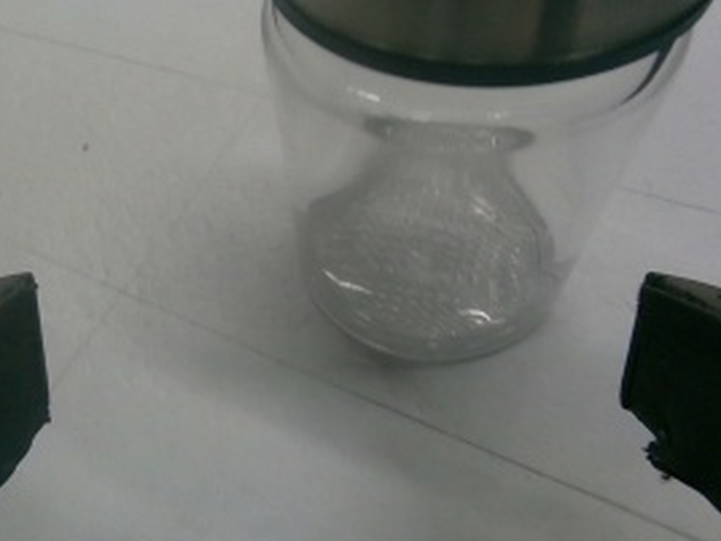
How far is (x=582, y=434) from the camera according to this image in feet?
0.49

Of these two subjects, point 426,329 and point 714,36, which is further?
point 714,36

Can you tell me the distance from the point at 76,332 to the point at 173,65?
0.12m

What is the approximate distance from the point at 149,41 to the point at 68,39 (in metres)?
0.04

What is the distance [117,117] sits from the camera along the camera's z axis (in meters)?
0.21

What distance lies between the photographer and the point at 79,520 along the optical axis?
13.6 cm

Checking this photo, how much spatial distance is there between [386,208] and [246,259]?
47 mm

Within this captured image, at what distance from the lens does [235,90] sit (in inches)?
8.52

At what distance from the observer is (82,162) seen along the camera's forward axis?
19.7 centimetres

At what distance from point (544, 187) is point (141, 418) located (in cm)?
13.8

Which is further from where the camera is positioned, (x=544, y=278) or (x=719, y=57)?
(x=719, y=57)

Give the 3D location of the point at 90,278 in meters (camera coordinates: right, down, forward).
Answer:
(-0.084, 0.003, 0.171)

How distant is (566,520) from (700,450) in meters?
0.06

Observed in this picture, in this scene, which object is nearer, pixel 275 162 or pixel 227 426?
pixel 227 426

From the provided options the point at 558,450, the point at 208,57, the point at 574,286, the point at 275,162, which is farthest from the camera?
the point at 208,57

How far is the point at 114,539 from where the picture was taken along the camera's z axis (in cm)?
13.5

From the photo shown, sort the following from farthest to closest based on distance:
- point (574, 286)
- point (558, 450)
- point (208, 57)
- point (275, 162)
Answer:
1. point (208, 57)
2. point (275, 162)
3. point (574, 286)
4. point (558, 450)

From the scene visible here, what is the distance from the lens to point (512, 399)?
0.15 metres

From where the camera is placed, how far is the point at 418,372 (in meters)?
0.16

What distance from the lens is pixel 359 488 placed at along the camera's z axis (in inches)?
5.58

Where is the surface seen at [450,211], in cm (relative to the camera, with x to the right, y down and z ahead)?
(2.7, -1.8, 18.7)

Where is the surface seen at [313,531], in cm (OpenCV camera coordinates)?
(-1.1, 6.1, 13.7)

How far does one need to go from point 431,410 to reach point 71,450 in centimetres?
9.4
